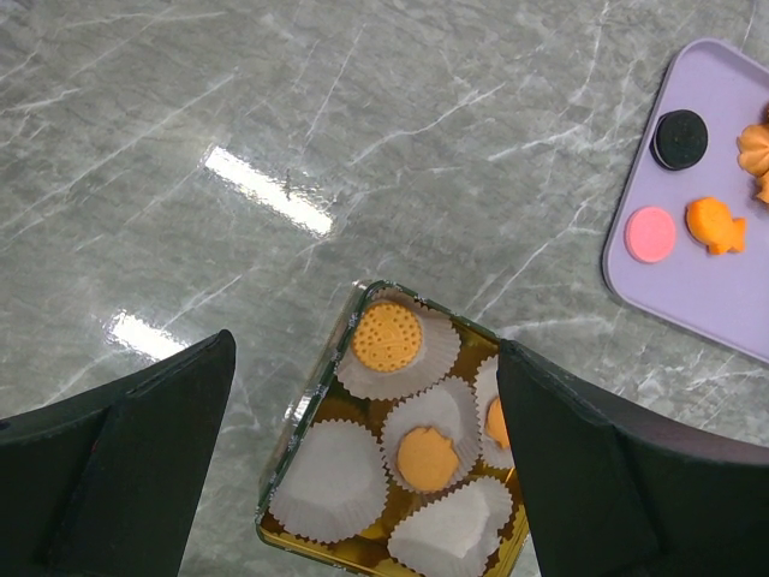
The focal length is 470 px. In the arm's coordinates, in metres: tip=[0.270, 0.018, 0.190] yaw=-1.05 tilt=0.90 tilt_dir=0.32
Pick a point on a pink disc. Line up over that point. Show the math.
Pink disc: pixel (650, 231)
Going straight down, the gripper lands at: (311, 313)
Offset right in the image: about 0.263 m
Offset up in the image: about 0.066 m
Image right, in the arm's axes = (cos(yaw), sin(yaw)) = (cos(-1.05), sin(-1.05)) = (0.498, -0.867)
Image up, in the arm's axes = (-sin(yaw), cos(yaw)) = (0.867, 0.498)
Move = offset right * image right + offset up * image up = 0.263 * (0.498, -0.867) + 0.066 * (0.867, 0.498) = (0.188, -0.195) m
New position = tip + move = (0.270, 0.018) + (0.188, -0.195) = (0.458, -0.177) m
Length of the move = sqrt(0.188^2 + (-0.195)^2) = 0.271 m
Lined up to begin with (within 0.02 m)? 0.271 >= 0.02, so no
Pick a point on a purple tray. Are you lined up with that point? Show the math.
Purple tray: pixel (701, 291)
Going straight down, the gripper lands at: (311, 313)
Offset right in the image: about 0.321 m
Offset up in the image: about 0.020 m
Image right, in the arm's axes = (cos(yaw), sin(yaw)) = (cos(-1.05), sin(-1.05)) = (0.498, -0.867)
Image up, in the arm's axes = (-sin(yaw), cos(yaw)) = (0.867, 0.498)
Move = offset right * image right + offset up * image up = 0.321 * (0.498, -0.867) + 0.020 * (0.867, 0.498) = (0.177, -0.268) m
New position = tip + move = (0.270, 0.018) + (0.177, -0.268) = (0.447, -0.250) m
Length of the move = sqrt(0.177^2 + (-0.268)^2) = 0.321 m
Lined up (within 0.02 m)? 0.321 >= 0.02, so no
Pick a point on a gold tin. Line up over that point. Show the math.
Gold tin: pixel (362, 553)
Going straight down, the gripper lands at: (311, 313)
Offset right in the image: about 0.033 m
Offset up in the image: about -0.159 m
Image right, in the arm's axes = (cos(yaw), sin(yaw)) = (cos(-1.05), sin(-1.05)) = (0.498, -0.867)
Image up, in the arm's axes = (-sin(yaw), cos(yaw)) = (0.867, 0.498)
Move = offset right * image right + offset up * image up = 0.033 * (0.498, -0.867) + (-0.159) * (0.867, 0.498) = (-0.121, -0.108) m
New position = tip + move = (0.270, 0.018) + (-0.121, -0.108) = (0.149, -0.090) m
Length of the move = sqrt((-0.121)^2 + (-0.108)^2) = 0.162 m
Lined up to begin with (within 0.02 m)? 0.162 >= 0.02, so no
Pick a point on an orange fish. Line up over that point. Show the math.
Orange fish: pixel (711, 225)
Going straight down, the gripper lands at: (311, 313)
Offset right in the image: about 0.310 m
Offset up in the image: about 0.071 m
Image right, in the arm's axes = (cos(yaw), sin(yaw)) = (cos(-1.05), sin(-1.05)) = (0.498, -0.867)
Image up, in the arm's axes = (-sin(yaw), cos(yaw)) = (0.867, 0.498)
Move = offset right * image right + offset up * image up = 0.310 * (0.498, -0.867) + 0.071 * (0.867, 0.498) = (0.216, -0.233) m
New position = tip + move = (0.270, 0.018) + (0.216, -0.233) = (0.486, -0.215) m
Length of the move = sqrt(0.216^2 + (-0.233)^2) = 0.318 m
Lined up to begin with (within 0.02 m)? 0.318 >= 0.02, so no
